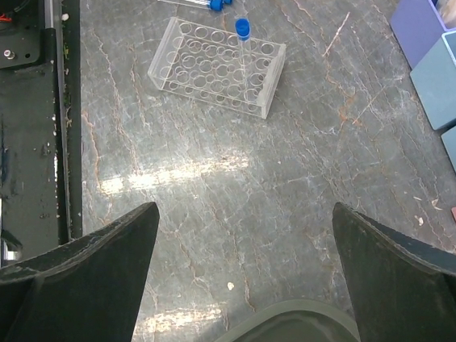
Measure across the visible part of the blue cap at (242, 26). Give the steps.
True size ~ 1.8 cm
Endpoints: (242, 18), (242, 39)
Apparent size = 39 - 18 = 21 px
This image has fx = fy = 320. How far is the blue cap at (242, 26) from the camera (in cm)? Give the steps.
Distance from the camera = focal length * true size / apparent size = 320 * 1.8 / 21 = 27.4 cm
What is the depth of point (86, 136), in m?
0.358
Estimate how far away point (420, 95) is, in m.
0.341
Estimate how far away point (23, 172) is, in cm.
34.9
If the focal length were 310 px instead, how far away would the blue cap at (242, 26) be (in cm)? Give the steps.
Distance from the camera = focal length * true size / apparent size = 310 * 1.8 / 21 = 26.6 cm
